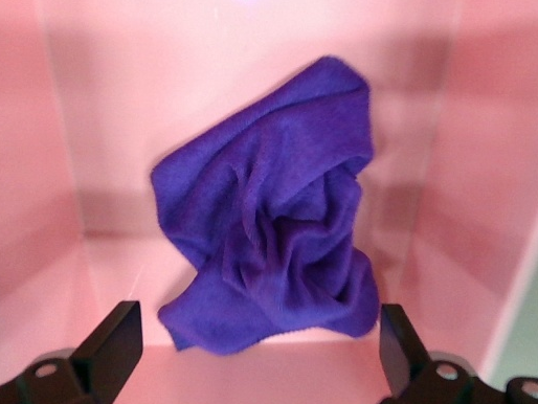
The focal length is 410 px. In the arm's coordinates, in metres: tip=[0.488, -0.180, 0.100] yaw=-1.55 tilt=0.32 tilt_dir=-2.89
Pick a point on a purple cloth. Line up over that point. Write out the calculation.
Purple cloth: pixel (259, 195)
Where the gripper would land: (262, 220)
Gap right in the image: about -0.002 m
Gap up in the image: about 0.015 m
Image right, in the arm's axes = (cos(yaw), sin(yaw)) = (cos(-1.55), sin(-1.55)) = (0.021, -1.000)
Image up, in the arm's axes = (-sin(yaw), cos(yaw)) = (1.000, 0.021)
Move = gap right * image right + gap up * image up = -0.002 * (0.021, -1.000) + 0.015 * (1.000, 0.021) = (0.015, 0.002) m
Goal = tip + move = (0.488, -0.180) + (0.015, 0.002) = (0.503, -0.178) m
Length of the move = sqrt(0.015^2 + 0.002^2) = 0.015 m
Lined up before the move (within 0.02 m)? 0.015 < 0.02, so yes
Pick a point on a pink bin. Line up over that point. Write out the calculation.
Pink bin: pixel (114, 31)
Where the gripper would land: (262, 220)
Gap right in the image: about -0.072 m
Gap up in the image: about 0.100 m
Image right, in the arm's axes = (cos(yaw), sin(yaw)) = (cos(-1.55), sin(-1.55)) = (0.021, -1.000)
Image up, in the arm's axes = (-sin(yaw), cos(yaw)) = (1.000, 0.021)
Move = gap right * image right + gap up * image up = -0.072 * (0.021, -1.000) + 0.100 * (1.000, 0.021) = (0.098, 0.074) m
Goal = tip + move = (0.488, -0.180) + (0.098, 0.074) = (0.586, -0.106) m
Length of the move = sqrt(0.098^2 + 0.074^2) = 0.123 m
Lined up before the move (within 0.02 m)? 0.123 >= 0.02, so no
